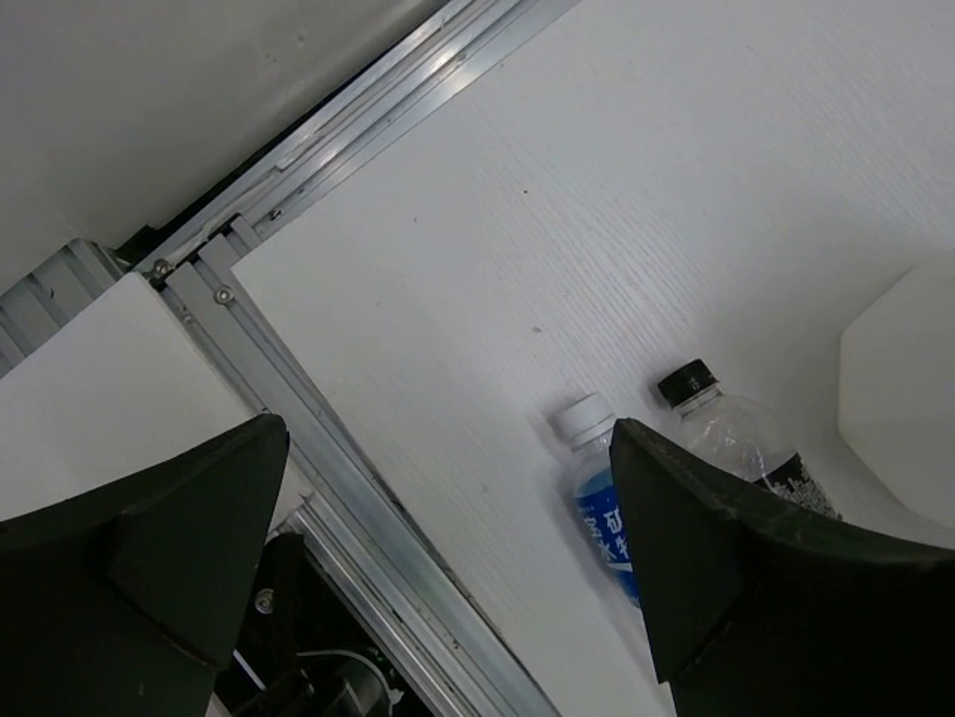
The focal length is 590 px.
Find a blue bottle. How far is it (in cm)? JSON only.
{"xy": [585, 424], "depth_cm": 32.1}
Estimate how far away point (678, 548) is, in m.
0.101
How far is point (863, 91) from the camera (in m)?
0.367
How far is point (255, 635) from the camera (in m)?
0.359
